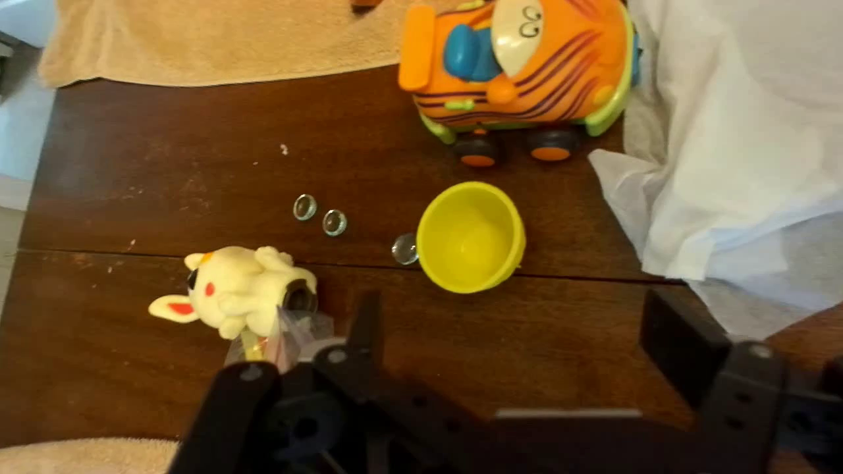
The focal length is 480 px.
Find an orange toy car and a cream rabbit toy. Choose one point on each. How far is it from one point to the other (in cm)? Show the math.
Orange toy car: at (516, 63), depth ≈ 23.5 cm
Cream rabbit toy: at (244, 282), depth ≈ 31.3 cm
Difference across the image ≈ 19.7 cm
Depth difference = 31.3 − 23.5 = 7.8 cm
Distance = √(difference across the image² + depth difference²) = √(19.7² + 7.8²) = 21.2 cm
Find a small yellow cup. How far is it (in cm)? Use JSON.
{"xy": [469, 236], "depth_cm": 29.1}
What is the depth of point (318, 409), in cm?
11.3
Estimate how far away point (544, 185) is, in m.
0.278
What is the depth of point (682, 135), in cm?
21.3
